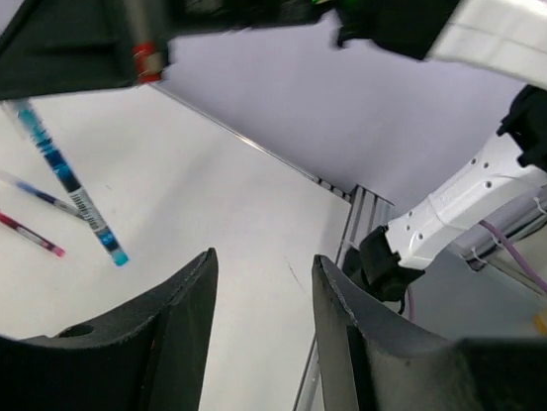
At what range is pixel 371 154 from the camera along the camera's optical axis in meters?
0.786

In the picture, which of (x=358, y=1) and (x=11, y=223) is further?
(x=11, y=223)

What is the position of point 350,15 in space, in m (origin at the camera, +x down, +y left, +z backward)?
(-0.112, -0.046, -0.228)

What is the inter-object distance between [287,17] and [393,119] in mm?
535

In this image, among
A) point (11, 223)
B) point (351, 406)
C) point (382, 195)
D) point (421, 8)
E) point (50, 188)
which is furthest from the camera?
point (382, 195)

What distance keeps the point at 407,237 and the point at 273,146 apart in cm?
43.1

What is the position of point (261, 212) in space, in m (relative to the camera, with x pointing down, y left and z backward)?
(0.012, 0.020, -0.673)

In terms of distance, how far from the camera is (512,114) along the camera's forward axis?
38.6cm

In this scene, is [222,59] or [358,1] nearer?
[358,1]

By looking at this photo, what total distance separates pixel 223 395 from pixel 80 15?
0.411 m

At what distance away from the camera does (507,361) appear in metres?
0.032

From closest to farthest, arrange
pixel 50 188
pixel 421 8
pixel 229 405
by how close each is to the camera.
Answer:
1. pixel 421 8
2. pixel 229 405
3. pixel 50 188

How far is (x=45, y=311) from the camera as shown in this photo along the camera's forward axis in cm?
43.5

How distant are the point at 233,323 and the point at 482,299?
1.773ft

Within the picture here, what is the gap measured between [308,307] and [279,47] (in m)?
0.462

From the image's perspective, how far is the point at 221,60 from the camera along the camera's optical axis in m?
0.761

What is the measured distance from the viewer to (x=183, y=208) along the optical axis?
0.610m

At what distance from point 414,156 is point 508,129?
37.1cm

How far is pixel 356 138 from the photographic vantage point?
30.42 inches

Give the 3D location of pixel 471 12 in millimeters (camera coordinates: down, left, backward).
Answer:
(-123, -126, -245)

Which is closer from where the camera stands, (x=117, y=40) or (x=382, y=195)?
(x=117, y=40)

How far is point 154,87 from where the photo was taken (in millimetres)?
775

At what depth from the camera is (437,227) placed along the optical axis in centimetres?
45.0
